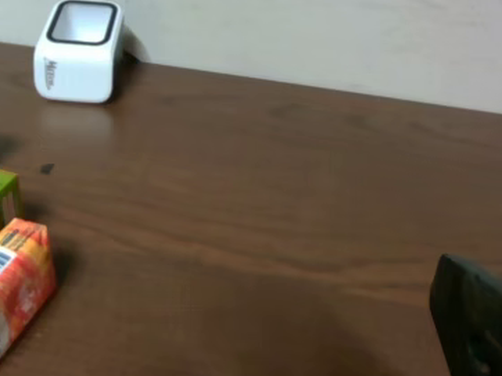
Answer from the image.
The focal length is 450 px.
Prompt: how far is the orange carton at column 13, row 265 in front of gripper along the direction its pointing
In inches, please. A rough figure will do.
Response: 5in

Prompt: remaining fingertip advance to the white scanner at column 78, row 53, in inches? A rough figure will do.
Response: 16in

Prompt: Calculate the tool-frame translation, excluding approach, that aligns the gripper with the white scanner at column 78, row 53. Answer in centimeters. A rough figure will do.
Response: left by 13cm; down by 5cm

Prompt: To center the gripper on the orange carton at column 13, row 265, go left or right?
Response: left

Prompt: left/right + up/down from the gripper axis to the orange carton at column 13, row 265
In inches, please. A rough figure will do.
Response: left by 4in; down by 4in

